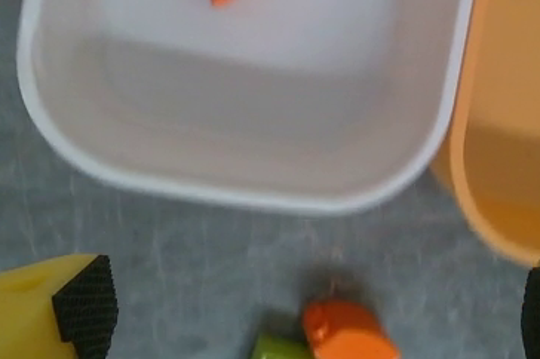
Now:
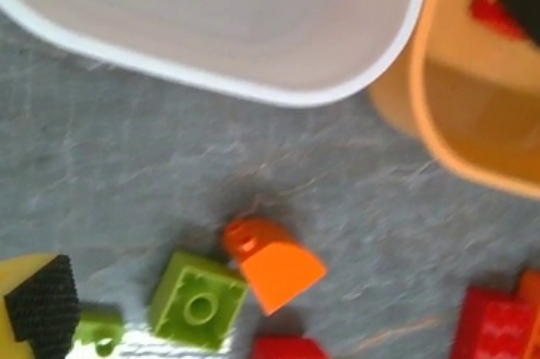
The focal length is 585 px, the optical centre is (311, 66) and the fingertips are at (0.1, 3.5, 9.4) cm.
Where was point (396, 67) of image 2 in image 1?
[440, 157]
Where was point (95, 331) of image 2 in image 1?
out of view
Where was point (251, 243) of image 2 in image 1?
[323, 330]
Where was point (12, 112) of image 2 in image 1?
[108, 220]
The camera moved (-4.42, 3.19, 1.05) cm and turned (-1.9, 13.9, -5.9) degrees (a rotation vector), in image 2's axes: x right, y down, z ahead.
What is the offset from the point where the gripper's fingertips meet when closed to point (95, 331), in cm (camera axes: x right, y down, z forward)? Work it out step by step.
Same point in image 1: out of view, so can't triangulate
Depth by eye ≈ 24.2 cm
Right of the camera ≈ -9.0 cm
Down from the camera ≈ 11.1 cm
From the fingertips = (right, down, depth) − fingertips = (-9.0, 11.1, 24.2) − (0.1, 3.5, 9.4) = (-9.1, 7.6, 14.8) cm
Between the fingers? no
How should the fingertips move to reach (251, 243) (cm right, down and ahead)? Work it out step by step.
Same point in image 1: (323, 330)
Lens distortion: small
Corrected for the turn = (323, 330) rotated by (1.9, -13.9, 5.9) degrees = (153, 307)
Parallax in x = 153 − 251 = -98 px
Pixels from centre = 153 − 311 = -158 px
Depth = (focal length × move right − pixels from centre × move ahead) / parallax = (585 × (-4.42) − (-158) × 1.05) / (-98) = (-2585.7 − (-165.9)) / (-98) = -2419.8 / (-98) = 24.7 cm
Right of the camera = (x − centre x) × depth / focal length = (251 − 311) × 24.7 / 585 = -2.5 cm
Down from the camera = (y − centre y) × depth / focal length = (243 − 66) × 24.7 / 585 = 7.5 cm
From the fingertips = (right, down, depth) − fingertips = (-2.5, 7.5, 24.7) − (0.1, 3.5, 9.4) = (-2.6, 4.0, 15.3) cm
Between the fingers? no
